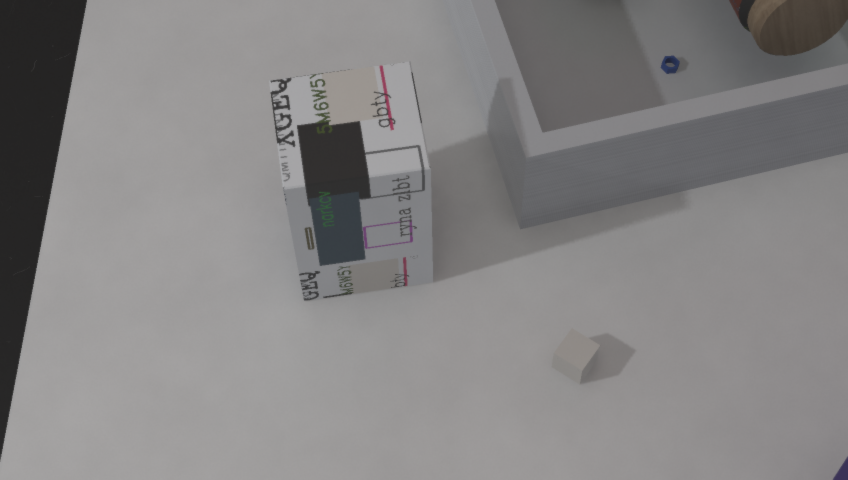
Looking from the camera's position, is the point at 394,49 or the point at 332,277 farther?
the point at 394,49

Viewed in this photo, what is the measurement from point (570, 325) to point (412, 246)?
100 mm

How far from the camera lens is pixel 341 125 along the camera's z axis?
0.725 meters

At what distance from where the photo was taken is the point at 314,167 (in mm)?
713

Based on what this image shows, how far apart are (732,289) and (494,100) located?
0.168 m

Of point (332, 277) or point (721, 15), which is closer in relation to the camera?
point (332, 277)

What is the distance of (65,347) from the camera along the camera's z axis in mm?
799

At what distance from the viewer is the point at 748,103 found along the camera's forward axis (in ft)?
2.562

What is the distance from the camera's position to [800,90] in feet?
2.574

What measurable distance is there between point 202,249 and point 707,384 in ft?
0.949

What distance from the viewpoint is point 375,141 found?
0.720 metres

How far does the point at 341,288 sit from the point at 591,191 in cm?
14.9

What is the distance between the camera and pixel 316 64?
890mm

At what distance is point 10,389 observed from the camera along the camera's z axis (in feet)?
4.978

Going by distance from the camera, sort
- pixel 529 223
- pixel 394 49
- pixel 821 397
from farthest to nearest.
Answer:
pixel 394 49 > pixel 529 223 > pixel 821 397

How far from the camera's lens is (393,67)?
0.741m

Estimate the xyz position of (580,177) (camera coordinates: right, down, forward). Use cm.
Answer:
(8.5, -3.4, 79.8)

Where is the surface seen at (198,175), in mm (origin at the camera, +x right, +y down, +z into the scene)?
(-131, -38, 852)

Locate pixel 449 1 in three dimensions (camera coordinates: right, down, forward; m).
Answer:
(0.015, -0.145, 0.889)

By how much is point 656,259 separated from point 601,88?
118mm

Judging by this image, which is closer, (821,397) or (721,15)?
(821,397)

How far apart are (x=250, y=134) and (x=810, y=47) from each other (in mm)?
325

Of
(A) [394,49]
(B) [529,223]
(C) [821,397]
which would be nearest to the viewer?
(C) [821,397]
